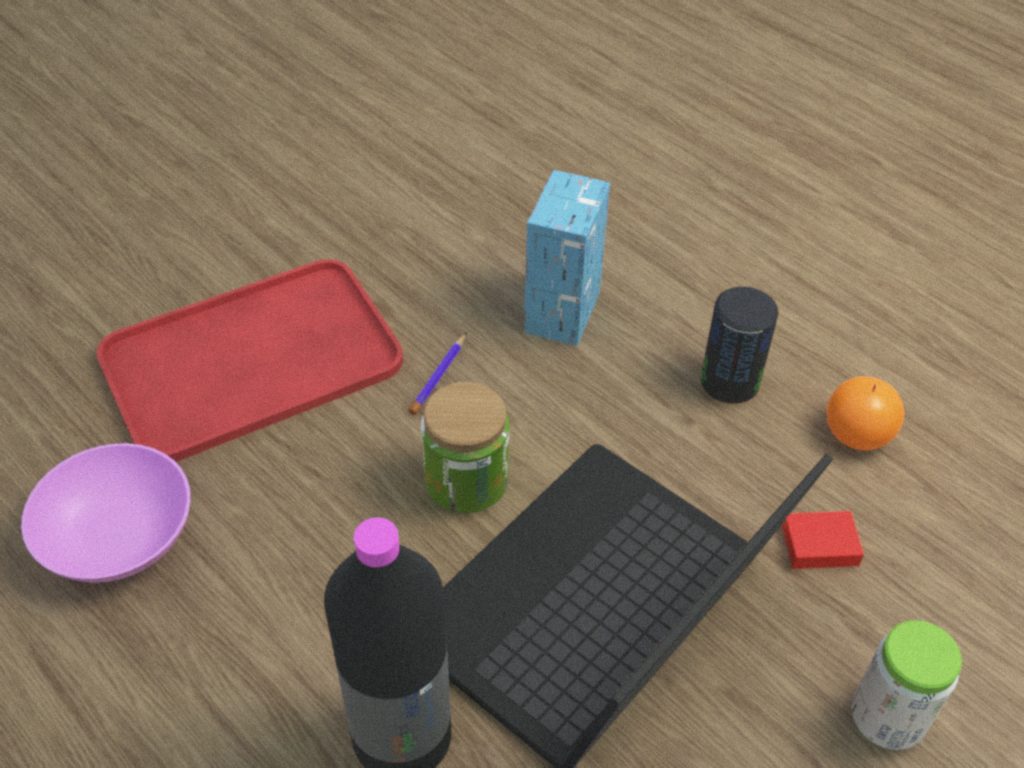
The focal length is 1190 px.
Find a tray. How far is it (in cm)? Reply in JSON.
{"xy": [247, 358], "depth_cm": 134.0}
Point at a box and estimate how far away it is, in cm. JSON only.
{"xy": [822, 540], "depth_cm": 116.7}
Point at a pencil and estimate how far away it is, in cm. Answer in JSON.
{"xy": [436, 376], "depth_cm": 131.8}
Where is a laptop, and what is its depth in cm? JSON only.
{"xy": [589, 600], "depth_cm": 113.0}
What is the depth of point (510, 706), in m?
1.059
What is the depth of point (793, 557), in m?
1.164
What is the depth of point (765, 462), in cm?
125.7
